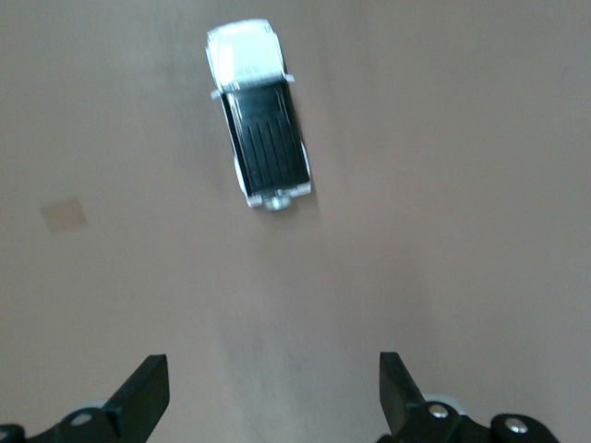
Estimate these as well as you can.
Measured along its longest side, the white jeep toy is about 5.2 inches.
